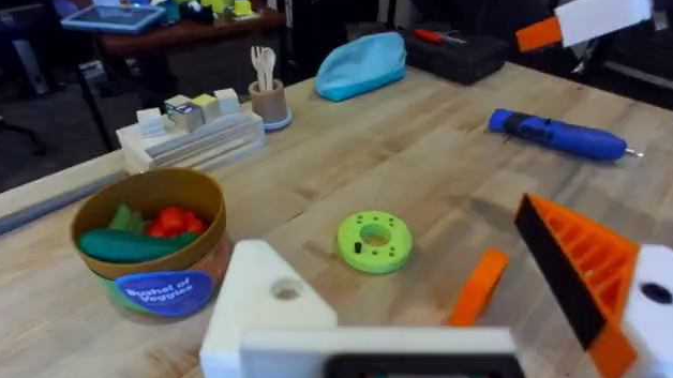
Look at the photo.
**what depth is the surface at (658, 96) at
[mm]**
1502 mm, roughly.

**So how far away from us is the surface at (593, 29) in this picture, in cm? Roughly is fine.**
Close to 31 cm.

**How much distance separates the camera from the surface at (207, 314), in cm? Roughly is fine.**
Depth: 39 cm.

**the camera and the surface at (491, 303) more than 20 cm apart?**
yes

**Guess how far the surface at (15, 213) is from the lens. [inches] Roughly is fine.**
Approximately 19 in.

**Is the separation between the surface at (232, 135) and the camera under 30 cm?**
no

